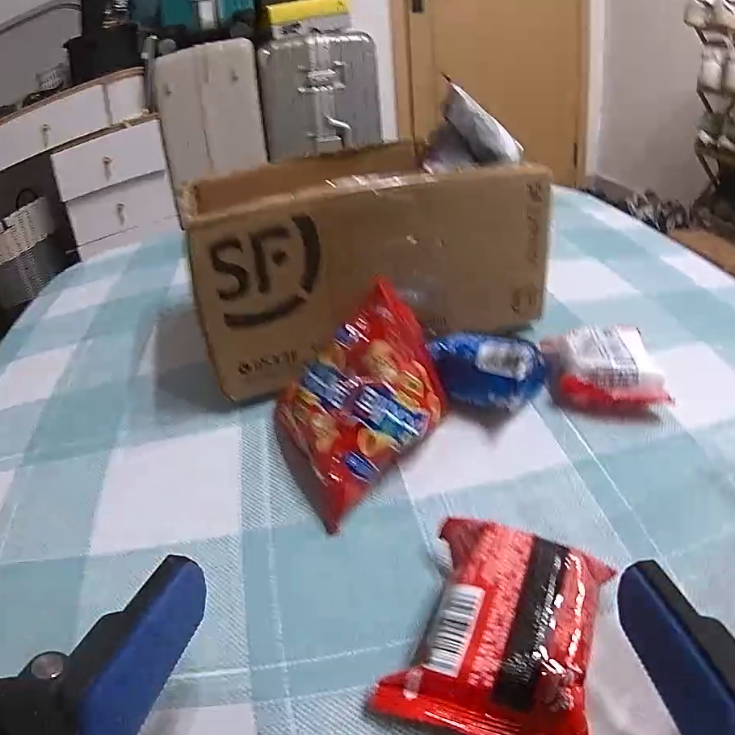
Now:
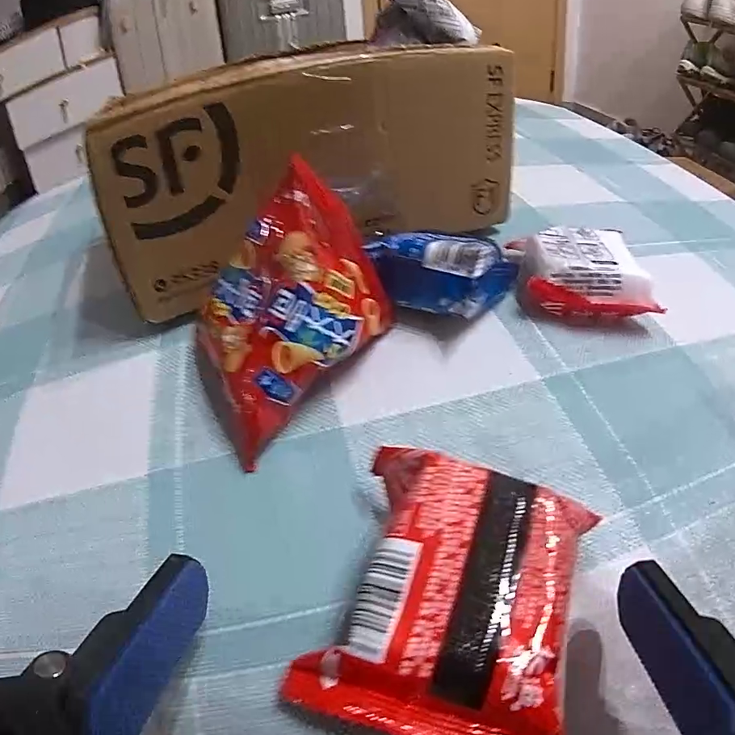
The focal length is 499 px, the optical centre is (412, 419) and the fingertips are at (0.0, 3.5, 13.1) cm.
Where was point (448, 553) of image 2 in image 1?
[504, 596]
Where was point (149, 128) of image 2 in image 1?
[244, 231]
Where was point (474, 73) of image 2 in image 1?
[517, 191]
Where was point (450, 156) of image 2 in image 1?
[495, 264]
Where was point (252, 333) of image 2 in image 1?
[340, 422]
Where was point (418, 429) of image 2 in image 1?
[473, 502]
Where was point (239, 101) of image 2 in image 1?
[323, 215]
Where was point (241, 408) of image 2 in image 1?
[330, 483]
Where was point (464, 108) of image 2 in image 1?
[508, 223]
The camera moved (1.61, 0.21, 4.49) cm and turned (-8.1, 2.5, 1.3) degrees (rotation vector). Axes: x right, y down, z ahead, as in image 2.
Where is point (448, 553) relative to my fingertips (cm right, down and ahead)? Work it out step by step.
In image 1: (504, 596)
Lens distortion: too large to triangulate
Depth by eye: about 11.6 cm
Right of the camera = (x - centre x) * depth / focal length = (448 - 412) * 11.6 / 499 = 0.8 cm
Down from the camera = (y - centre y) * depth / focal length = (553 - 419) * 11.6 / 499 = 3.1 cm
Offset = (right, down, depth) - fingertips = (0.8, 3.1, 11.6) - (0.0, 3.5, 13.1) = (0.8, -0.4, -1.5) cm
Would closing now pinch that exact spot? yes
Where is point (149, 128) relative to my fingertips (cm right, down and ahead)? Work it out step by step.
In image 1: (244, 231)
Lens distortion: too large to triangulate
Depth by eye: about 17.4 cm
Right of the camera: about -11.9 cm
Down from the camera: about -13.2 cm
Offset = (right, down, depth) - fingertips = (-11.9, -13.2, 17.4) - (0.0, 3.5, 13.1) = (-11.9, -16.7, 4.3) cm
Would closing now pinch that exact spot? no
